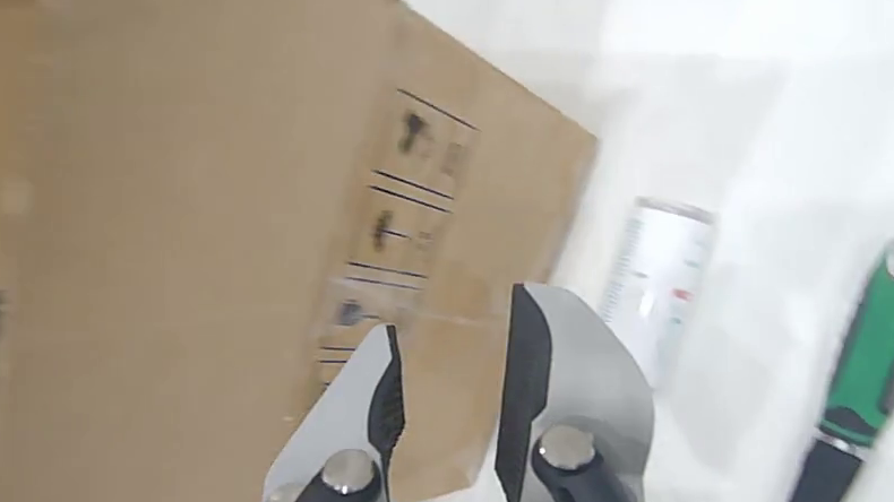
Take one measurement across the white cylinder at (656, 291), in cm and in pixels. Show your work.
True size ~ 4.1 cm
Edges: (610, 276), (691, 303)
Apparent size = sqrt((691 - 610)**2 + (303 - 276)**2) = 85 px
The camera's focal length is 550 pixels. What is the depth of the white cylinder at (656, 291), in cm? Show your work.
Depth = focal length * true size / apparent size = 550 * 4.1 / 85 = 26.5 cm
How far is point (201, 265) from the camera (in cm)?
16.5
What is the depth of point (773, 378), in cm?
25.7
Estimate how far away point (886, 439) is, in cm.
22.6
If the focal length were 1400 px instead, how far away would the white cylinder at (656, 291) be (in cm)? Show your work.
Depth = focal length * true size / apparent size = 1400 * 4.1 / 85 = 67.5 cm
